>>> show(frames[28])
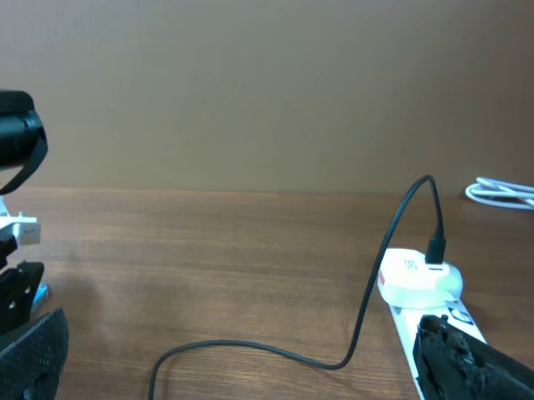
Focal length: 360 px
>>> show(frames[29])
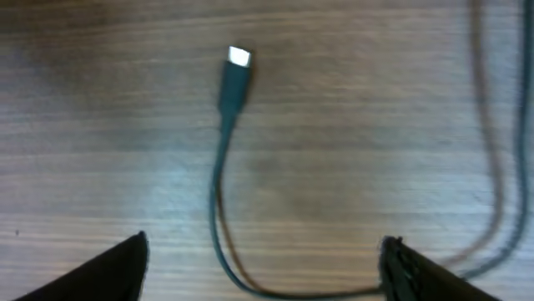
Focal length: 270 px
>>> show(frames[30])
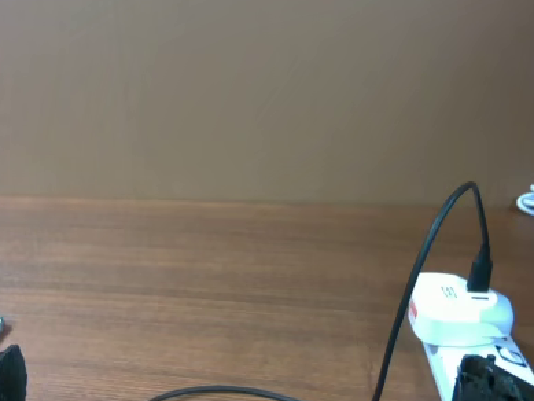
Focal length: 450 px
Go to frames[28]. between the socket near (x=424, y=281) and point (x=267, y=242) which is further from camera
point (x=267, y=242)

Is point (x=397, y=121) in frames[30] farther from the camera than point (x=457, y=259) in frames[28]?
yes

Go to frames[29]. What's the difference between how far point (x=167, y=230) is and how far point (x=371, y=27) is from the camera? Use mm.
59

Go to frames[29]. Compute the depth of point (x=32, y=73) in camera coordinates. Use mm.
136

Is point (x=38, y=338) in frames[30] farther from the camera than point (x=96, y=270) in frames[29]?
yes

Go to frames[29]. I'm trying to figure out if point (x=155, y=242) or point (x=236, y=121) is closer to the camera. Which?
point (x=236, y=121)

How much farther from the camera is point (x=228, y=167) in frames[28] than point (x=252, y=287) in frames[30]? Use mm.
183

